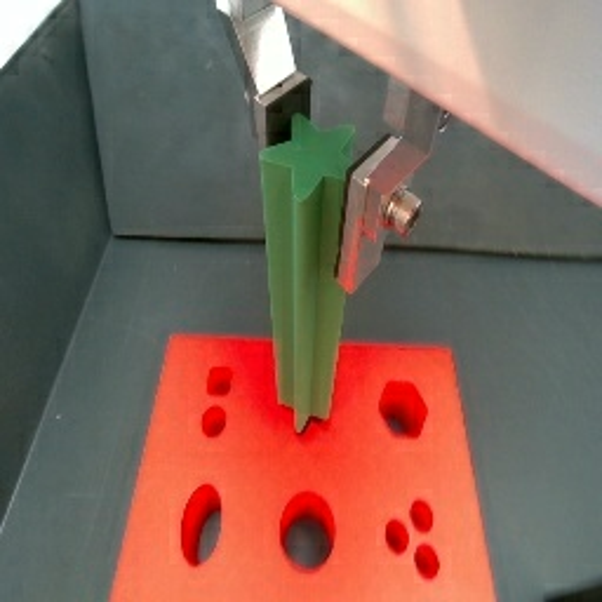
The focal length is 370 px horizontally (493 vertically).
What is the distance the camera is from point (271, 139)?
12.9 cm

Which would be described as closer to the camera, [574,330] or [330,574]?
[330,574]

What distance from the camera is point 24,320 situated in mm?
313

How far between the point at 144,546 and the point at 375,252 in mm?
206

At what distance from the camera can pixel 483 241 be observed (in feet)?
1.308

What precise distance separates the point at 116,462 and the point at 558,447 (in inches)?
14.53

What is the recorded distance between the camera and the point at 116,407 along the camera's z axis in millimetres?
327

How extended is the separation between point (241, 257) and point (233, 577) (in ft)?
0.818

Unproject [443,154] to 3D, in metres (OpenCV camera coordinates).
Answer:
(0.153, -0.115, 0.374)

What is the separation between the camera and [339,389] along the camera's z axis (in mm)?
279

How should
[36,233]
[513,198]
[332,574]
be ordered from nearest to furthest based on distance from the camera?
1. [332,574]
2. [36,233]
3. [513,198]

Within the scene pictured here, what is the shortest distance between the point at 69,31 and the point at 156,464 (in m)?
0.347

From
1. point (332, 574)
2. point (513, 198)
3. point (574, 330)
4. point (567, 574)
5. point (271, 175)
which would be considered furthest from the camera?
point (513, 198)

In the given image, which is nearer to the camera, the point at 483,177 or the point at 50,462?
the point at 50,462

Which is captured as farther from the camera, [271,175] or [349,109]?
[349,109]

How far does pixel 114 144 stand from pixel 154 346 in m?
0.178

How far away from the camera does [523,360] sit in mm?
343

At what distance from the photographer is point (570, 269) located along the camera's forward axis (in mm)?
394

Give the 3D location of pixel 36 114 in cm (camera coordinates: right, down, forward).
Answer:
(-23.6, -13.0, 33.4)

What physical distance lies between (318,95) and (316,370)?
0.911 feet

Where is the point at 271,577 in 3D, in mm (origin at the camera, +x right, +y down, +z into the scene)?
(-14, 124, 221)

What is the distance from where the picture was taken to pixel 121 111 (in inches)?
15.46

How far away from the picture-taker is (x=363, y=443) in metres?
0.259
